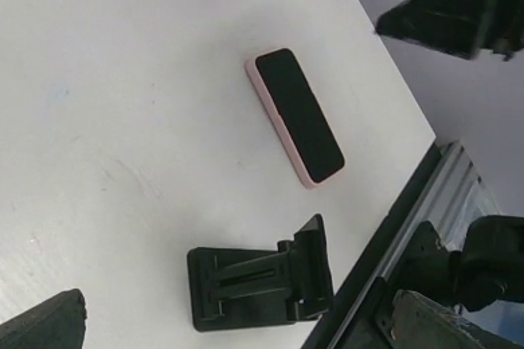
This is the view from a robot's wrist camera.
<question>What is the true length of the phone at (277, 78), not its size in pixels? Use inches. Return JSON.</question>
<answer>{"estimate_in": 5.6}</answer>
